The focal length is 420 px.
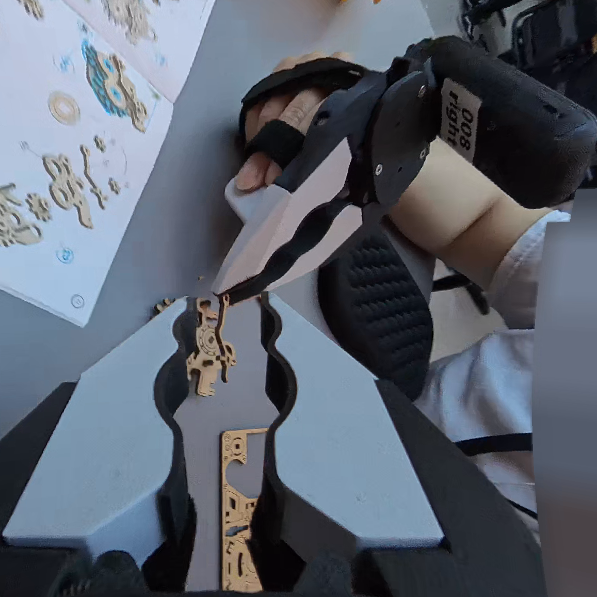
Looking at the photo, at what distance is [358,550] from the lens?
0.062 m

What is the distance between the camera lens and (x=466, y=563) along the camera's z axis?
0.202ft

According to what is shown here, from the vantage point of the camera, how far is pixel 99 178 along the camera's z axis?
0.207m

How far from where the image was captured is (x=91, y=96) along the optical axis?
0.209m

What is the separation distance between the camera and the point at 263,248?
22.0 centimetres

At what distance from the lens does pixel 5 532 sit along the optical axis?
0.179ft

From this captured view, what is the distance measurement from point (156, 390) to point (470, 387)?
41.7 cm

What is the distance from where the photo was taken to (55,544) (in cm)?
5.4

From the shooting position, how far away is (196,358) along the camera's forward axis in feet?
0.745

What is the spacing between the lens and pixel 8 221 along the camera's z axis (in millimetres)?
170

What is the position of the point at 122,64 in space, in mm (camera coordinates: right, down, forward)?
(-100, -128, 230)

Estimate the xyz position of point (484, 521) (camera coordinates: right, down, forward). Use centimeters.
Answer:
(2.8, 3.6, 6.8)

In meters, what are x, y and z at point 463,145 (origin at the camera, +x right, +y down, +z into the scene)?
(0.085, -0.081, 0.256)
